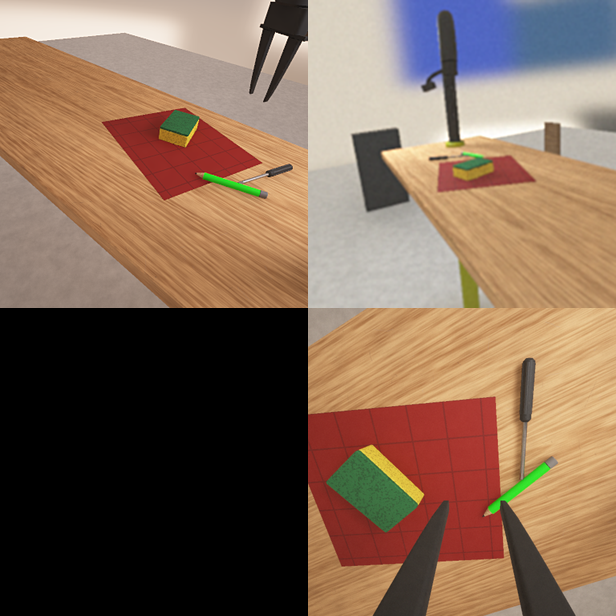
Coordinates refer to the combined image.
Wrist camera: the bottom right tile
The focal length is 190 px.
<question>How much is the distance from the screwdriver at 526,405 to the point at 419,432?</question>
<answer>Approximately 0.145 m.</answer>
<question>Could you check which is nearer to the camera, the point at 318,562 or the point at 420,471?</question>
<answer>The point at 420,471, I think.</answer>
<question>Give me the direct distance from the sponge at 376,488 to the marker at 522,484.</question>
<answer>Around 0.198 m.</answer>
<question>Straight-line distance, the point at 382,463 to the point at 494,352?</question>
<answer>Somewhere around 0.202 m.</answer>
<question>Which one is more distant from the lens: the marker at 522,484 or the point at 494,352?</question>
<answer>My answer is the marker at 522,484.</answer>
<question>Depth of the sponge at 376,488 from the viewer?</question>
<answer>The camera is 0.254 m from the sponge at 376,488.</answer>
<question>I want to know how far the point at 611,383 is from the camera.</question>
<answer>About 0.219 m from the camera.</answer>
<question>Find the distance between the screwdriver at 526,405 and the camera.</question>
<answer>Approximately 0.223 m.</answer>
